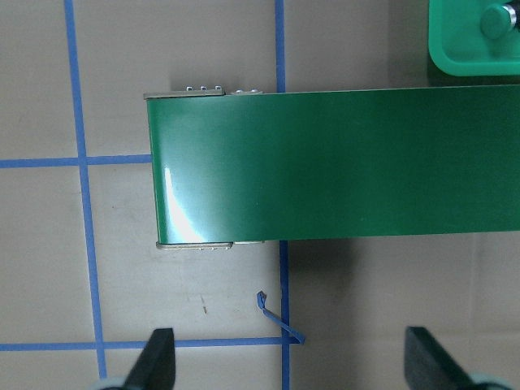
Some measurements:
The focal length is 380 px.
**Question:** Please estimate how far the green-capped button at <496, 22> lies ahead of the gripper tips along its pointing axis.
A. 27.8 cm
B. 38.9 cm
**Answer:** A. 27.8 cm

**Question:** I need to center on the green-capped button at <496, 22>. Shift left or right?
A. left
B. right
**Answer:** B. right

